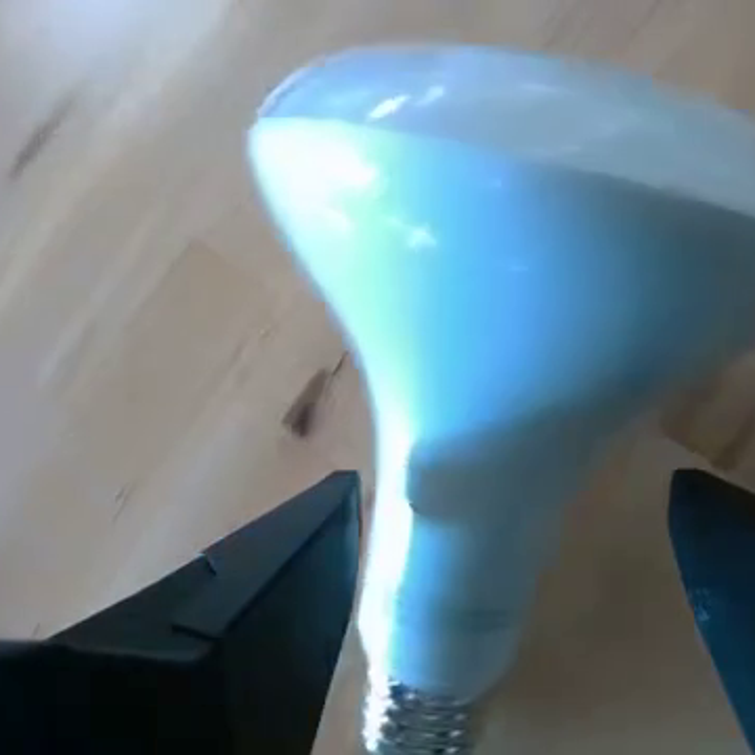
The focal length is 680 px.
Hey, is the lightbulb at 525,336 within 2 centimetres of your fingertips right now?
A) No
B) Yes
A

